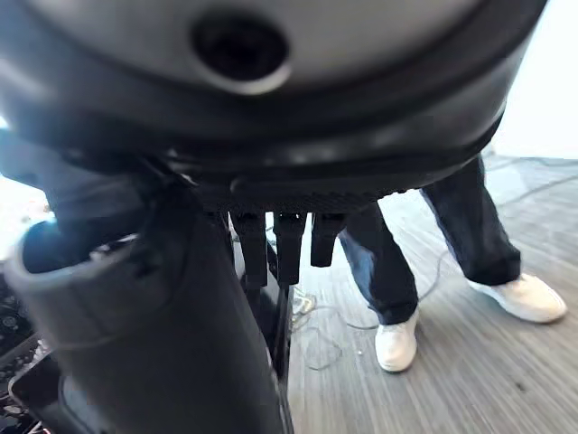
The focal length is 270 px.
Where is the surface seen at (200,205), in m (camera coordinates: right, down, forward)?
(-0.021, -0.005, 0.066)

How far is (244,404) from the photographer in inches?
2.63

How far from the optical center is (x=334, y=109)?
0.167 feet

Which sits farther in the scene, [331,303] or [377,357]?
[331,303]

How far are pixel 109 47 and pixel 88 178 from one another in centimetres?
2.5

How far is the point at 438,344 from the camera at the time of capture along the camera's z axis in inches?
30.09

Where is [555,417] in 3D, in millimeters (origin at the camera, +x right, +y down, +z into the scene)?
(497, 353, 495)

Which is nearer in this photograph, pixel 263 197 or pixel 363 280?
pixel 263 197

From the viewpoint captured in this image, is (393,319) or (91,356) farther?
(393,319)

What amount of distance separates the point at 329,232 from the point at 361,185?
0.242 ft

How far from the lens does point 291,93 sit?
49 millimetres

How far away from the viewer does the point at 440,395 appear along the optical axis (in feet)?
2.12

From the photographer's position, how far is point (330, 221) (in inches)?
5.05

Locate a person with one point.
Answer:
[397, 262]

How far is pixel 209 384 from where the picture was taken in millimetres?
61

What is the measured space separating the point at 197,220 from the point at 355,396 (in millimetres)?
862

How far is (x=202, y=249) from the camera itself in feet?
0.20

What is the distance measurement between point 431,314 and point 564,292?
0.32m
